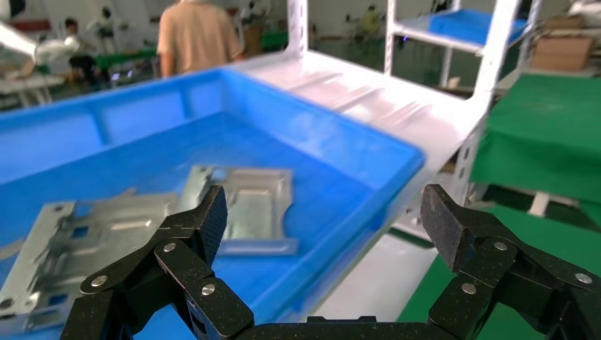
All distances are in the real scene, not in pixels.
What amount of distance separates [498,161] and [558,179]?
20.5 cm

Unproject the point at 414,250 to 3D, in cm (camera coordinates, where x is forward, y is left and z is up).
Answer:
(79.0, -29.0, -19.7)

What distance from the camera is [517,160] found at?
3.854ft

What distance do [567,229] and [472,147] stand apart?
59.9 centimetres

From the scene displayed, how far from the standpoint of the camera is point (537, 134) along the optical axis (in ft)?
3.685

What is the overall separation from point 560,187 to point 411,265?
2.706 ft

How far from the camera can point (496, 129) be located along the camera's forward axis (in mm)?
1172

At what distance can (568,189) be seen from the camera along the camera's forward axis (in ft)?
3.731

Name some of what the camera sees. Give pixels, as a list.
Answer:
- trays [251, 208]

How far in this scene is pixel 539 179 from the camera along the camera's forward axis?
1168 millimetres

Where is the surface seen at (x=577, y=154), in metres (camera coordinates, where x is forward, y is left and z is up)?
(1.078, -0.974, 0.070)

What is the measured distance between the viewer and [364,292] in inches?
27.06

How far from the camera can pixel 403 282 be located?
70.9 cm

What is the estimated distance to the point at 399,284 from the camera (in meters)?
0.705
